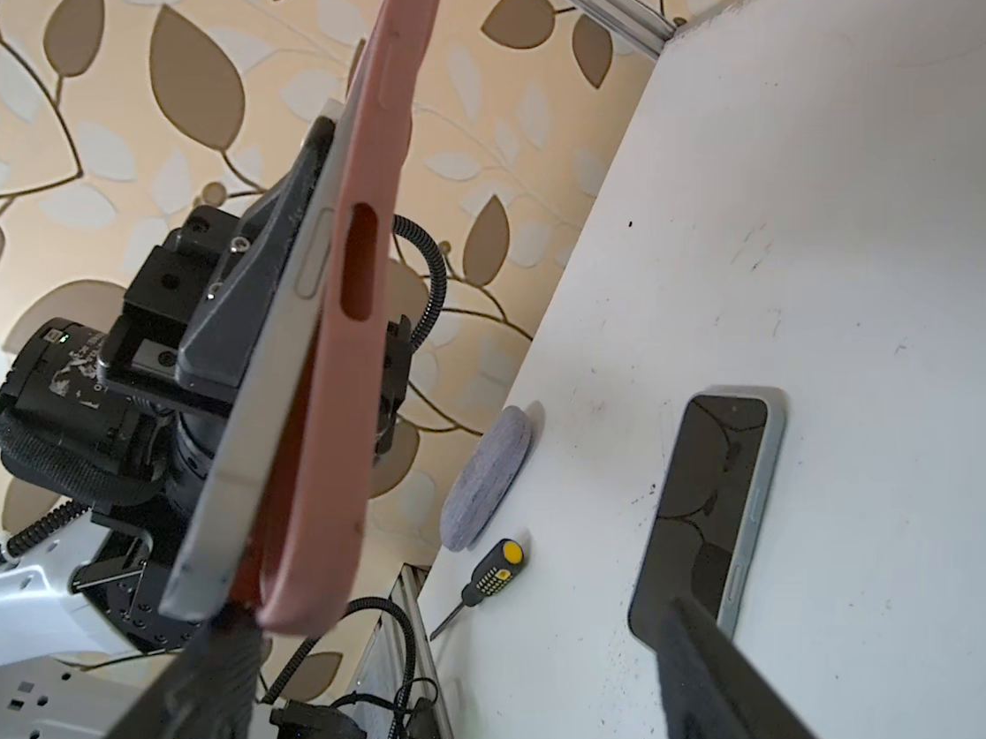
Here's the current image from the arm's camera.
1. Tell me the along-axis distance from the gripper's tips to the spare phone located at (716, 502).
a) 192mm b) 315mm
a
2. Is the spare phone located at (716, 502) to your left, gripper-wise?
a) Yes b) No
b
